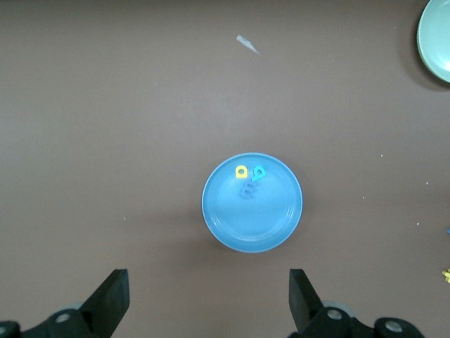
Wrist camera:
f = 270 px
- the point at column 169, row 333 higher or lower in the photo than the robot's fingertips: Lower
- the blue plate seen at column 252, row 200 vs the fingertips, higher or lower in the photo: Higher
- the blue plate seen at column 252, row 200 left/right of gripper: Right
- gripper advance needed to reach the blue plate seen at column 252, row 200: 0.387 metres
